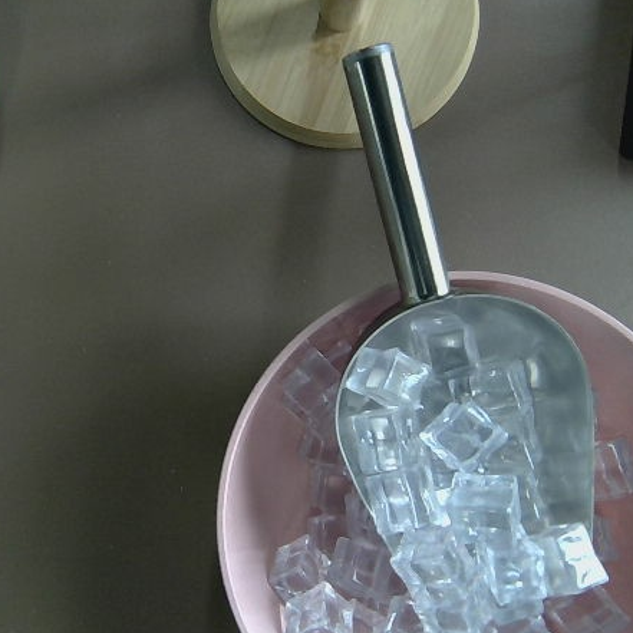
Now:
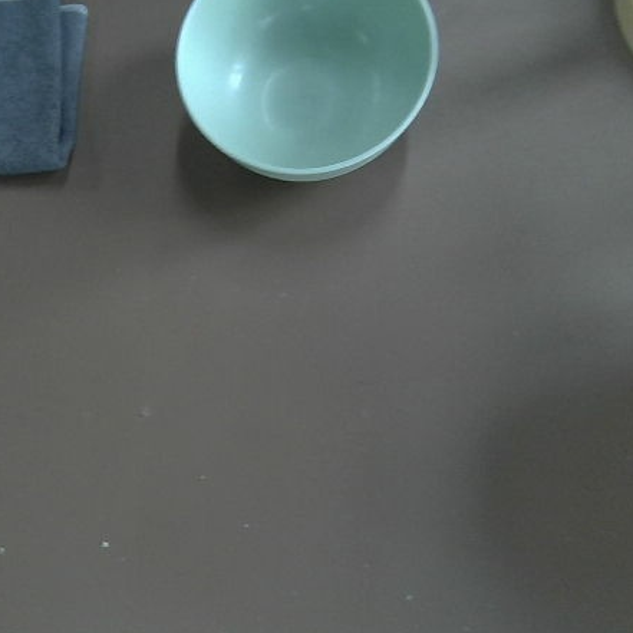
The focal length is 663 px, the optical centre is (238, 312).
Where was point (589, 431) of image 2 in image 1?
[140, 446]
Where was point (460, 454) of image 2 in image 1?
[21, 467]
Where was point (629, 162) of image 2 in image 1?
[201, 187]
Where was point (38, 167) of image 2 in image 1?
out of view
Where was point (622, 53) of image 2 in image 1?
[207, 77]
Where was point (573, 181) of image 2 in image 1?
[149, 203]
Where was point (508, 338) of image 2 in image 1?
[76, 355]
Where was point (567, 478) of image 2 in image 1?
[116, 491]
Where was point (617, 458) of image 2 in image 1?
[163, 472]
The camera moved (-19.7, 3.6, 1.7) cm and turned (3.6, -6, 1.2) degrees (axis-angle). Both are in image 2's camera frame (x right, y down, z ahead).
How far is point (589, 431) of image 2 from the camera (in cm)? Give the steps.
Same point in image 1: (140, 446)
Lens distortion: small
With the camera's turn undone = (140, 446) rotated by (-3.6, 6, -1.2) degrees = (212, 490)
Shift in x = 212 - 589 = -377 px
Pixels from centre = 212 - 238 = -26 px
Depth = (focal length · move right - pixels from centre · move ahead) / shift = (663 · (-19.7) - (-26) · 1.7) / (-377) = (-13061.1 - (-44.2)) / (-377) = -13016.9 / (-377) = 34.5 cm
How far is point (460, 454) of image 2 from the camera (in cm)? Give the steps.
Same point in image 1: (21, 467)
Lens distortion: small
With the camera's turn undone = (21, 467) rotated by (-3.6, 6, -1.2) degrees = (96, 510)
Shift in x = 96 - 460 = -364 px
Pixels from centre = 96 - 238 = -142 px
Depth = (focal length · move right - pixels from centre · move ahead) / shift = (663 · (-19.7) - (-142) · 1.7) / (-364) = (-13061.1 - (-241.4)) / (-364) = -12819.7 / (-364) = 35.2 cm
